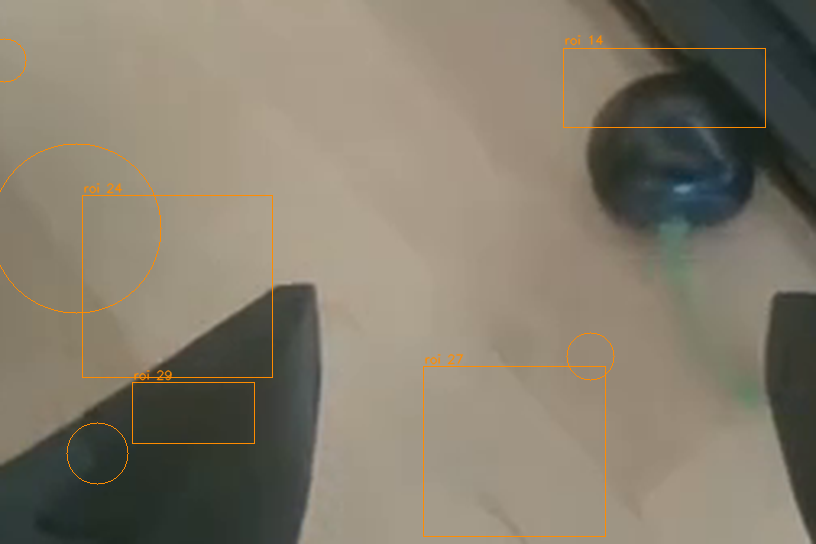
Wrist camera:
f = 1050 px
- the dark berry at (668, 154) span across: 25 mm
